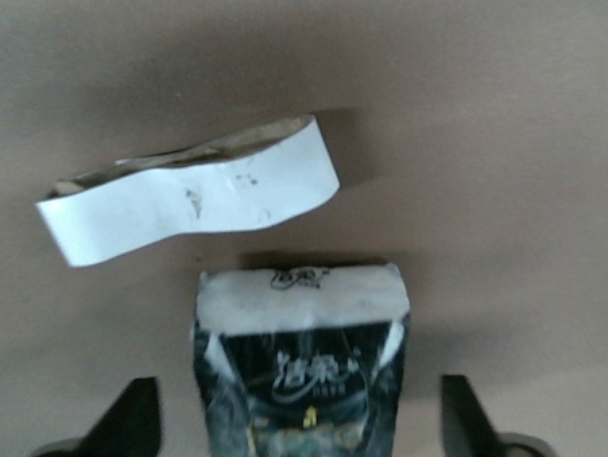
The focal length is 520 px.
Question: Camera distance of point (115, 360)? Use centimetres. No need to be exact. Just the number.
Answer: 17

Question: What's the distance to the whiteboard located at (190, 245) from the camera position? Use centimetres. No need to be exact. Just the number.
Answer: No whiteboard in this image.

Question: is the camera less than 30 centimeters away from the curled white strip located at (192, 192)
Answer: Yes.

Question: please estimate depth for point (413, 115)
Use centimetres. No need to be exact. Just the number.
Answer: 13

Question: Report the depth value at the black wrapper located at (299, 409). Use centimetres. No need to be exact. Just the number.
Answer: 13

